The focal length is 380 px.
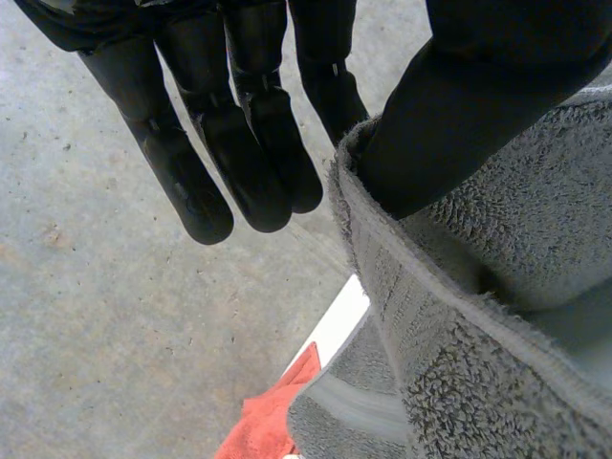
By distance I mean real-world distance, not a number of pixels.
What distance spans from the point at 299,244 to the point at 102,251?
31.3 centimetres

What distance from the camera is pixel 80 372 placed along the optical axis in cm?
53.9

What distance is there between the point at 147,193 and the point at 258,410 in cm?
37.2

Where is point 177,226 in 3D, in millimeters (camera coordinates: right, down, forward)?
(-210, -11, 607)

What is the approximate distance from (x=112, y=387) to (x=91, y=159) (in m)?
0.350

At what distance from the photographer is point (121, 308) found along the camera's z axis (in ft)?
1.859

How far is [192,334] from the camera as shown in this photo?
0.589 m

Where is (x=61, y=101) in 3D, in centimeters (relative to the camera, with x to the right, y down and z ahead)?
(-38.7, -20.7, 58.7)

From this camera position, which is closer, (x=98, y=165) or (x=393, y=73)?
(x=98, y=165)

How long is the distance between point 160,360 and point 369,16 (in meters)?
0.767

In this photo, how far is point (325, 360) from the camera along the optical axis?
0.504m

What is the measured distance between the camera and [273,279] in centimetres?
63.8

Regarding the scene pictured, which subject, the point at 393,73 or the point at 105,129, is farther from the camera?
the point at 393,73

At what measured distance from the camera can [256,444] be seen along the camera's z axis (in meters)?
0.390

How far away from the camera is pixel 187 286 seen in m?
0.598

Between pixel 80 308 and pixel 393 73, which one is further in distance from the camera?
pixel 393 73

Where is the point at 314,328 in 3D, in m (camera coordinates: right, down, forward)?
(0.012, 0.164, 0.642)

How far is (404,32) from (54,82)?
66.8 centimetres

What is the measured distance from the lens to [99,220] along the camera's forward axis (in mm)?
577

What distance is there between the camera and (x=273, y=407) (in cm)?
44.6

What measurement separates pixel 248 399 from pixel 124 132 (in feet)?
1.547
